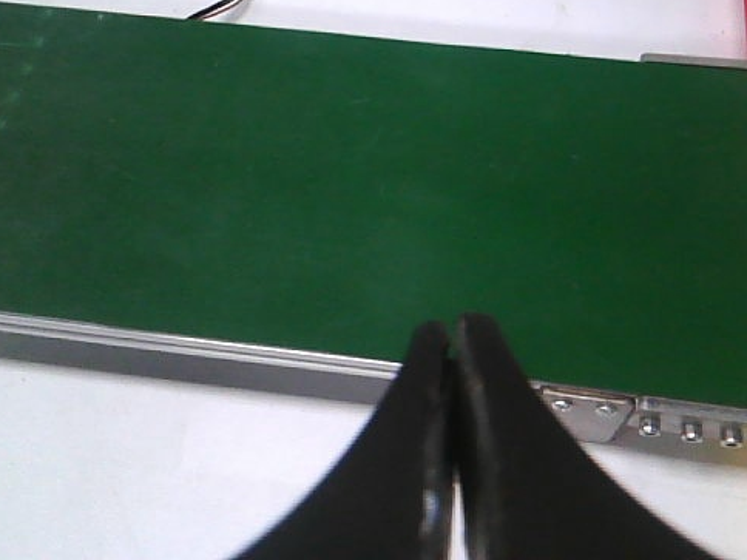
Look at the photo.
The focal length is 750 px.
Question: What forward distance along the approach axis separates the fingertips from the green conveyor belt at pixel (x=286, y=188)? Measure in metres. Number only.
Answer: 0.189

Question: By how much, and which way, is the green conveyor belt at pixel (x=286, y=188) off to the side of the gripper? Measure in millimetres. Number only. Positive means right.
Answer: -68

